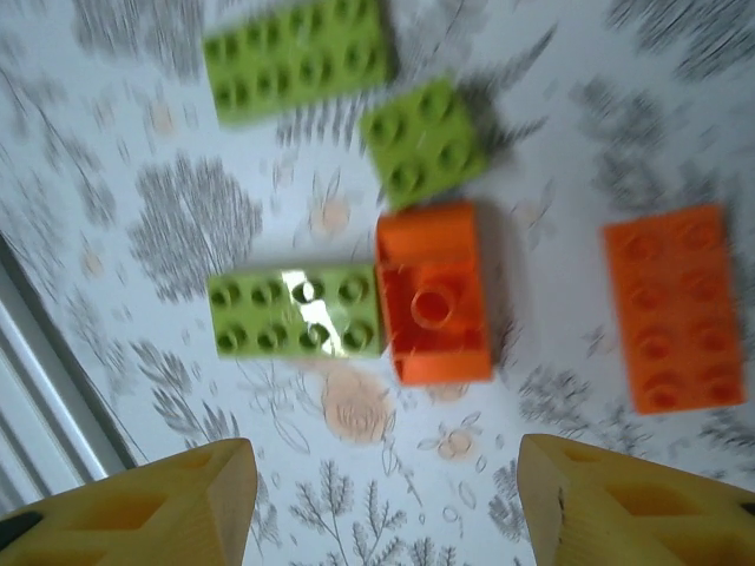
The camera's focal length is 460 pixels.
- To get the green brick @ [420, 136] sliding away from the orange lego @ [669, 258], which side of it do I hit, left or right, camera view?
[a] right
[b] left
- [a] right
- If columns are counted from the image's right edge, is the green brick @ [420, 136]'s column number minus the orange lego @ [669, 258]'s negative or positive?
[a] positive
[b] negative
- [a] positive
